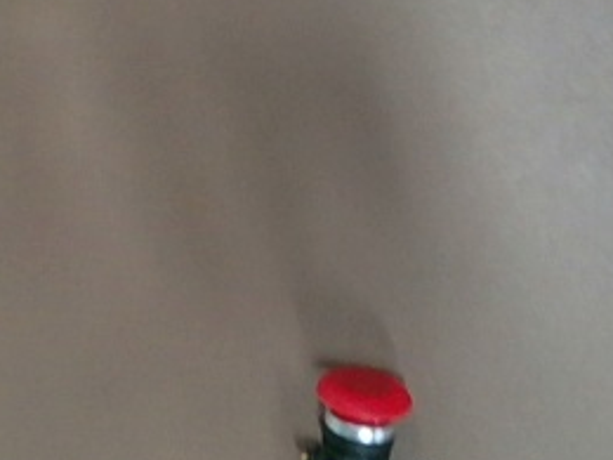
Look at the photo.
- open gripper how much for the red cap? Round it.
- 4 cm
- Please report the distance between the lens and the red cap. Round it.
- 36 cm
